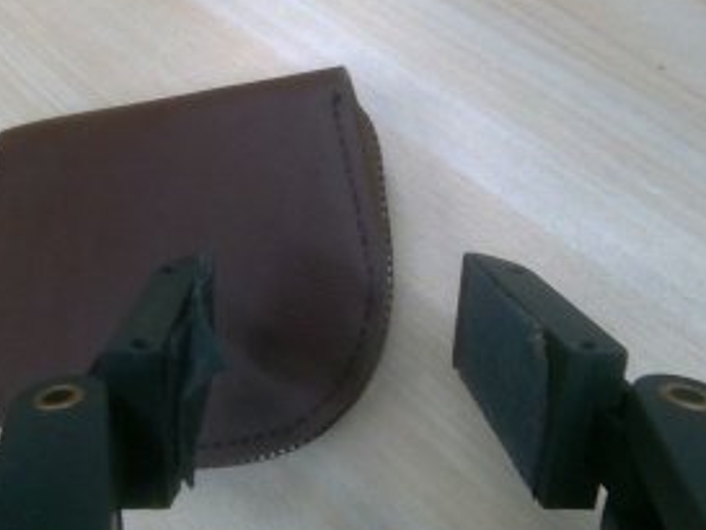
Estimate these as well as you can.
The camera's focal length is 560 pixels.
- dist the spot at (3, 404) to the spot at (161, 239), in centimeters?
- Roughly 5.5 cm in a straight line.
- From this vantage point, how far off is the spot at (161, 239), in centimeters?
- Its depth is about 12.2 cm.
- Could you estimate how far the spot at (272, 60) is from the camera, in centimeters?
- Somewhere near 15.7 cm.
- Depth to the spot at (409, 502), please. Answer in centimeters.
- Roughly 13.1 cm.
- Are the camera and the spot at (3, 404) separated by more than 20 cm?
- No.
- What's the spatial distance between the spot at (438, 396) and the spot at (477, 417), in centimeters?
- I'd say 0.9 cm.
